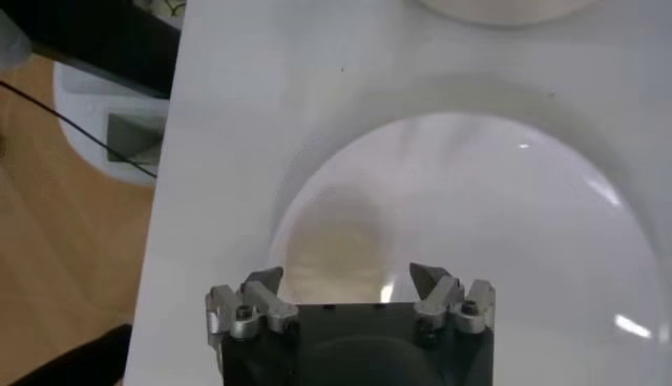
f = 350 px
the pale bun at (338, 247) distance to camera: 11.5 inches
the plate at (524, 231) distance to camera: 11.4 inches
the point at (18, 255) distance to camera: 45.3 inches
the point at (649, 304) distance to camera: 10.6 inches
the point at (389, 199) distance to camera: 11.6 inches
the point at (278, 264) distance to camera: 11.1 inches
